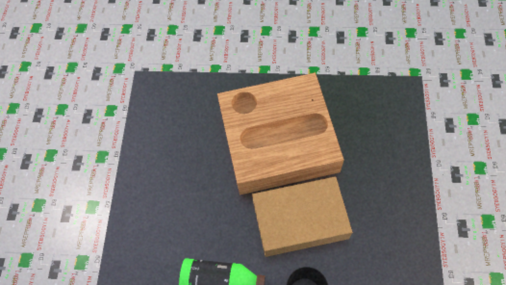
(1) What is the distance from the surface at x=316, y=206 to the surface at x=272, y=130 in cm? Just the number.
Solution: 16.7
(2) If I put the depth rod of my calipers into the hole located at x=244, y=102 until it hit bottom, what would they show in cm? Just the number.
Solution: 2.1
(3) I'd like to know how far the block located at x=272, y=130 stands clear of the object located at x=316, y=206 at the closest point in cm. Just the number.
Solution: 1.9
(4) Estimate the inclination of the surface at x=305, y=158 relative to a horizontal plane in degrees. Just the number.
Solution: 0
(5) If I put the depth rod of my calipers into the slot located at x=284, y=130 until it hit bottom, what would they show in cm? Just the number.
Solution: 2.0
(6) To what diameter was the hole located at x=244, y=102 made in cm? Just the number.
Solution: 4.8
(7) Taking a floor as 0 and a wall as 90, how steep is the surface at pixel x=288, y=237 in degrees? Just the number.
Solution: 0
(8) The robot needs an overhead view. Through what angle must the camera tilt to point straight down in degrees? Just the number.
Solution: 26
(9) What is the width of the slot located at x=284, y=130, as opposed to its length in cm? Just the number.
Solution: 4.5
